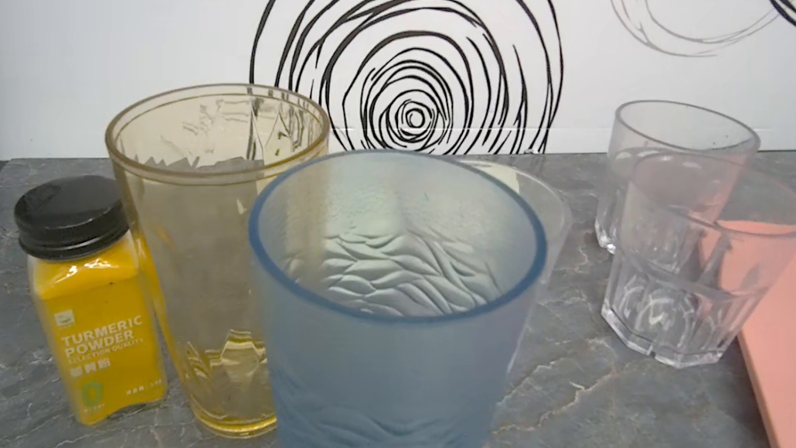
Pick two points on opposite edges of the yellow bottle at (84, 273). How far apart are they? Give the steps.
Actual size ≈ 10.7 cm
Edges: (62, 179), (117, 412)
Apparent size = √((117 − 62)² + (412 − 179)²) = 239 px
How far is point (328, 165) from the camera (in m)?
0.179
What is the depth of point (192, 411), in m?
0.258
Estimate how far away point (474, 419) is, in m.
0.146
